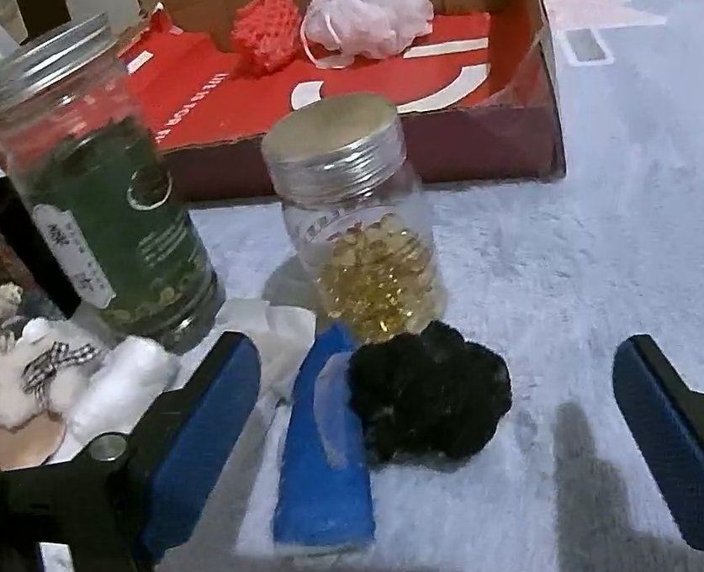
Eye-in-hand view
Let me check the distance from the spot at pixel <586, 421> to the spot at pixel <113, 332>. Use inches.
6.8 inches
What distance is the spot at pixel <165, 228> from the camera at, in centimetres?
17.9 centimetres
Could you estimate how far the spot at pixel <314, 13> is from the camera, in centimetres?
37.0 centimetres
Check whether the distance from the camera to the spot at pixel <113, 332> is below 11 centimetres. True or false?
False
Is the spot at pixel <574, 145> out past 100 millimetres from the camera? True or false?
True
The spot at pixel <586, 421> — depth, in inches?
5.3 inches
